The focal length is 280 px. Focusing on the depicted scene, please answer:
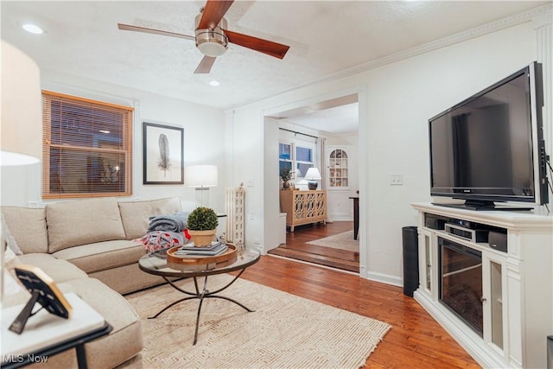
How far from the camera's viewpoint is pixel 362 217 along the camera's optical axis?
10.7ft

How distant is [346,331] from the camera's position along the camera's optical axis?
2.05m

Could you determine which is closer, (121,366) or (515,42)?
(121,366)

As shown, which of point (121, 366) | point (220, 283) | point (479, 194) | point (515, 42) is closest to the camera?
point (121, 366)

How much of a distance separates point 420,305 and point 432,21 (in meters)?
2.47

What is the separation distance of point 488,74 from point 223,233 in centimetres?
396

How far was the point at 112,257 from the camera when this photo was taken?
2674 mm

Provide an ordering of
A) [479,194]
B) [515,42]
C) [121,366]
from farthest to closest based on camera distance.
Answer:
[515,42], [479,194], [121,366]

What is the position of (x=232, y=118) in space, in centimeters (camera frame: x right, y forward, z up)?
(-78, 491, 115)

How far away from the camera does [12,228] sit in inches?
101

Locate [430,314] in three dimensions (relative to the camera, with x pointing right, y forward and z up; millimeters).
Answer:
(1259, 2291, -1065)

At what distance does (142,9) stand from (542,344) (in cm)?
331

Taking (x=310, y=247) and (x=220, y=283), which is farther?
(x=310, y=247)

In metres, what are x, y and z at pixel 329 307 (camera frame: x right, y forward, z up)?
(0.47, 2.47, -1.08)

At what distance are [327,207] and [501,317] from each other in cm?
598

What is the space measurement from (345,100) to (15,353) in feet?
11.8

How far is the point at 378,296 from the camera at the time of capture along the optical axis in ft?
8.89

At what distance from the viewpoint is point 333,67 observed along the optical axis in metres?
3.29

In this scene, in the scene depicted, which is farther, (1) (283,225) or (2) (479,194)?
(1) (283,225)

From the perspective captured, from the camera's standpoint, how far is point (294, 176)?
6.96 metres

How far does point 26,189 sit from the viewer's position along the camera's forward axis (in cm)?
310

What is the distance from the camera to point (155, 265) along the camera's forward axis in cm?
204

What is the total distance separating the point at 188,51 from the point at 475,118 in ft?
8.56
